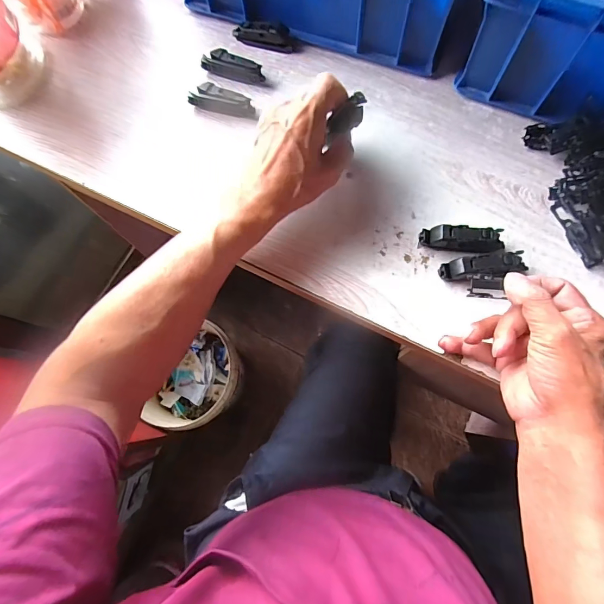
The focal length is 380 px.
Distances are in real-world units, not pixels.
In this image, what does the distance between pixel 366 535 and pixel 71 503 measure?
245mm

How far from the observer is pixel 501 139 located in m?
0.415

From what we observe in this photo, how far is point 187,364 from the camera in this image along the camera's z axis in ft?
3.450

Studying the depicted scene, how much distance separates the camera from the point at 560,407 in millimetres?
264

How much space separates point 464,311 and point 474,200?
12.3 centimetres

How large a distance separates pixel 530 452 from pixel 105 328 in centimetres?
33.9

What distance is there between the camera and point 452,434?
1032mm

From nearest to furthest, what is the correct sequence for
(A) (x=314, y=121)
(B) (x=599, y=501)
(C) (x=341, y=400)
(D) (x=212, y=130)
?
(B) (x=599, y=501) < (A) (x=314, y=121) < (D) (x=212, y=130) < (C) (x=341, y=400)

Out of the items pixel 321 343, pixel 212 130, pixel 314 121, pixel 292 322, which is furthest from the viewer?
pixel 292 322

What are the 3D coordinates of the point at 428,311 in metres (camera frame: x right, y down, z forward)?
(0.124, 0.009, 0.368)

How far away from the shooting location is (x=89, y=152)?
44.8 cm

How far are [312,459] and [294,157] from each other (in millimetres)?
375

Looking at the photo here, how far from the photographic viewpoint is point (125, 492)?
2.742 feet

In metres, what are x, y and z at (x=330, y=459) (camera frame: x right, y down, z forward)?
(0.037, 0.206, 0.494)

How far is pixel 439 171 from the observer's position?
408 millimetres

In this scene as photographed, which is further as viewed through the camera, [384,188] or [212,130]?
[212,130]

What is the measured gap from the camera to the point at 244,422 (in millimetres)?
1062

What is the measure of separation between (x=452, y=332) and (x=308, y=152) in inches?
8.36

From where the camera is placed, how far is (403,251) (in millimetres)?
386

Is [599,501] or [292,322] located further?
[292,322]

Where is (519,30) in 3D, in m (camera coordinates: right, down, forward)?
(0.201, -0.251, 0.349)

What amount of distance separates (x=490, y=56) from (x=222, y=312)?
100.2 cm

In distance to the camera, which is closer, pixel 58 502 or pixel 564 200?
pixel 58 502
